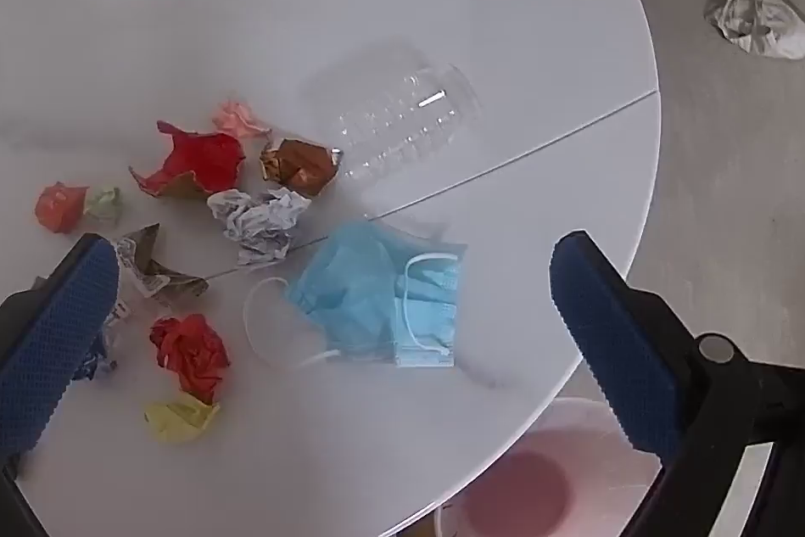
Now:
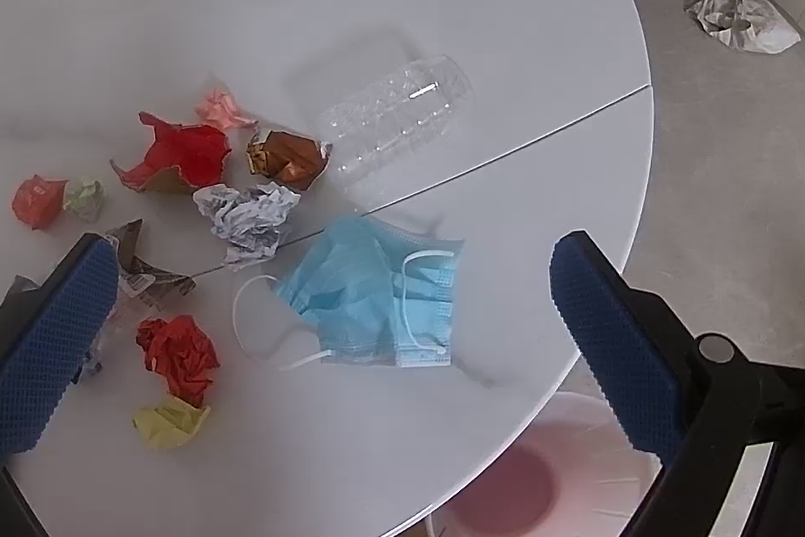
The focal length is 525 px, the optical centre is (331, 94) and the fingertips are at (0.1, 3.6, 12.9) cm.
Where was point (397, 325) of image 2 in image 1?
[398, 325]
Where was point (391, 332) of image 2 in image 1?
[391, 332]
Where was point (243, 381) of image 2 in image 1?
[253, 379]
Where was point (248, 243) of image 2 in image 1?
[260, 246]
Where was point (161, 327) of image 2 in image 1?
[174, 325]
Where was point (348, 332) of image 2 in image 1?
[350, 332]
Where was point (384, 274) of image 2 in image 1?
[387, 276]
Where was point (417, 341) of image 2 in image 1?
[419, 341]
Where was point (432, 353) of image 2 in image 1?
[434, 354]
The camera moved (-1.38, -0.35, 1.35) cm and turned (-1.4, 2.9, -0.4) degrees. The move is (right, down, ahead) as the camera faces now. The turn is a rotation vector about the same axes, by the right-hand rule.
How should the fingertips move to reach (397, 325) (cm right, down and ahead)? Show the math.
Same point in image 1: (398, 325)
Lens distortion: noticeable, but triangulation still works here
Without the rotation = (398, 325) rotated by (1.4, -2.9, 0.4) degrees = (369, 309)
Shift in x = 369 - 397 = -28 px
Pixels from centre = 369 - 331 = 38 px
Depth = (focal length × move right - pixels from centre × move ahead) / shift = (525 × (-1.38) - 38 × 1.35) / (-28) = (-724.5 - 51.3) / (-28) = -775.8 / (-28) = 27.7 cm
Right of the camera ≈ 3.7 cm
Down from the camera ≈ 13.2 cm
From the fingertips = (right, down, depth) - fingertips = (3.7, 13.2, 27.7) - (0.1, 3.6, 12.9) = (3.6, 9.6, 14.8) cm
Between the fingers? no
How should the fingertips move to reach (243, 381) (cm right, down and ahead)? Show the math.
Same point in image 1: (253, 379)
Lens distortion: noticeable, but triangulation still works here
Without the rotation = (253, 379) rotated by (1.4, -2.9, 0.4) degrees = (225, 364)
Shift in x = 225 - 243 = -18 px
Pixels from centre = 225 - 331 = -106 px
Depth = (focal length × move right - pixels from centre × move ahead) / shift = (525 × (-1.38) - (-106) × 1.35) / (-18) = (-724.5 - (-143.1)) / (-18) = -581.4 / (-18) = 32.3 cm
Right of the camera ≈ -6.1 cm
Down from the camera ≈ 20.0 cm
From the fingertips = (right, down, depth) - fingertips = (-6.1, 20.0, 32.3) - (0.1, 3.6, 12.9) = (-6.2, 16.4, 19.4) cm
Between the fingers? no
